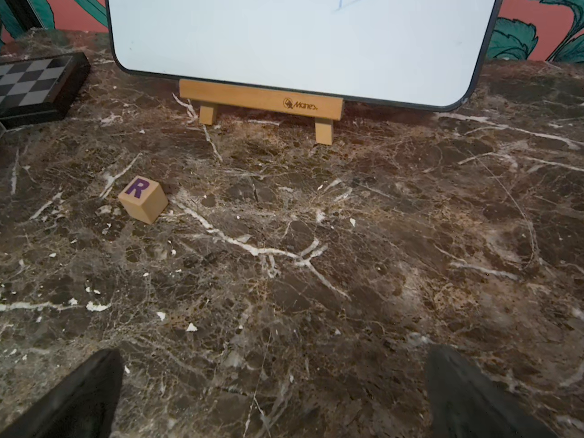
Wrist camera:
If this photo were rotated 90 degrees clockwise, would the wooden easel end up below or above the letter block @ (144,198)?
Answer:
below
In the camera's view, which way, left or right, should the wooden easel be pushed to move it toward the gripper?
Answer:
left
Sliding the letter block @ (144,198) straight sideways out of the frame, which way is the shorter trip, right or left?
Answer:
left
